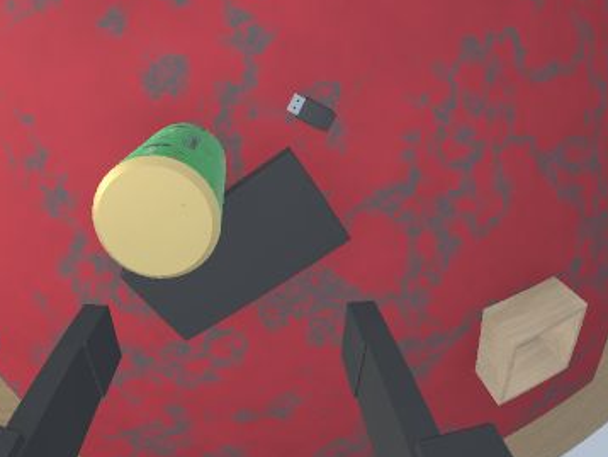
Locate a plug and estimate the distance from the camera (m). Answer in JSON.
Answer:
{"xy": [311, 112], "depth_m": 0.270}

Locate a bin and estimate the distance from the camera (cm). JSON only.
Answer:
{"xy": [520, 327], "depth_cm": 35.8}

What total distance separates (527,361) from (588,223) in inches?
7.83

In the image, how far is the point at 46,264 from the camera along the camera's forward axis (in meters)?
0.286

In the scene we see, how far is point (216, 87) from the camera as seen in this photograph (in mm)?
257

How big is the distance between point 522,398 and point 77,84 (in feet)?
2.462

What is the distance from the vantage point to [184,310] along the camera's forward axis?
304 millimetres

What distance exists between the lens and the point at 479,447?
5.7 centimetres

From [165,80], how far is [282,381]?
12.84 inches

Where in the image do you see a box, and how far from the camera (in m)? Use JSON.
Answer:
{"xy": [250, 248], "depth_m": 0.291}

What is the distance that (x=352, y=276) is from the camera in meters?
0.345

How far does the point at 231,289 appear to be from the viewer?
304mm

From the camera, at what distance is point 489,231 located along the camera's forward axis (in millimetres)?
357

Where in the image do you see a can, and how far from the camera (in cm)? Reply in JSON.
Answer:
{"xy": [163, 203], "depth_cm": 16.3}

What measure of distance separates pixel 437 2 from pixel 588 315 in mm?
526

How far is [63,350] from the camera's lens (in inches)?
3.13

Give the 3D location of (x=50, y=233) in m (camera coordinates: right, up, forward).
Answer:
(-0.226, -0.006, 0.275)

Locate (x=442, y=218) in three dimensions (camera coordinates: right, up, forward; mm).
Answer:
(133, 9, 338)
